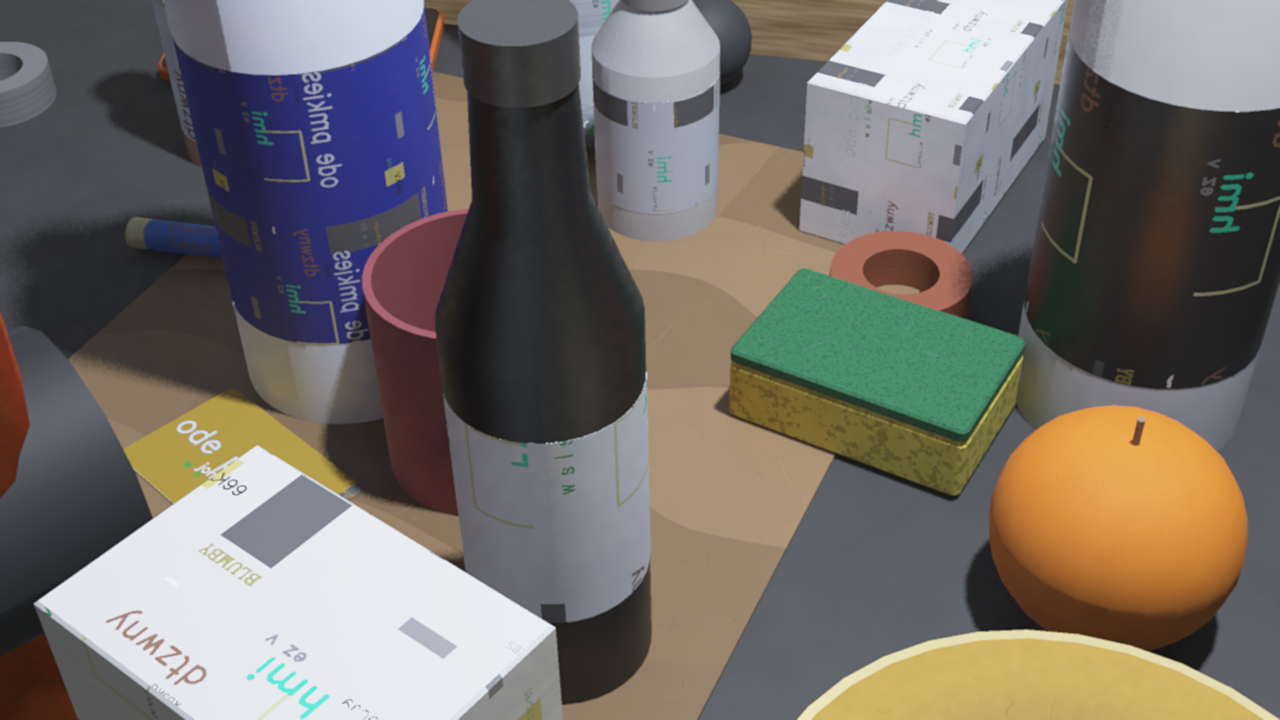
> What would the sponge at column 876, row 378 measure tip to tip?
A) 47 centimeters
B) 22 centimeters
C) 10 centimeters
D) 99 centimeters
C
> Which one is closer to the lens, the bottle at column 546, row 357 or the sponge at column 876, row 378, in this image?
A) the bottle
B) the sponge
A
